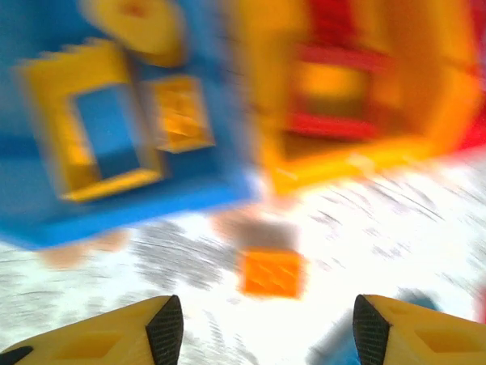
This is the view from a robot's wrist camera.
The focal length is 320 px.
1. If you pull the blue bin at [32, 210] toward the centre of the photo, on which side of it are you, right or left?
A. right
B. left
A
2. Suppose the yellow-orange bin at [340, 166] moved straight down the image without any sideways drift. Would it end up in the left half of the frame?
A. no
B. yes
A
3. Which half of the picture would contain the part of the blue bin at [32, 210], right or left, after a flip that keeps the left and right edges where they are?
A. right
B. left
B
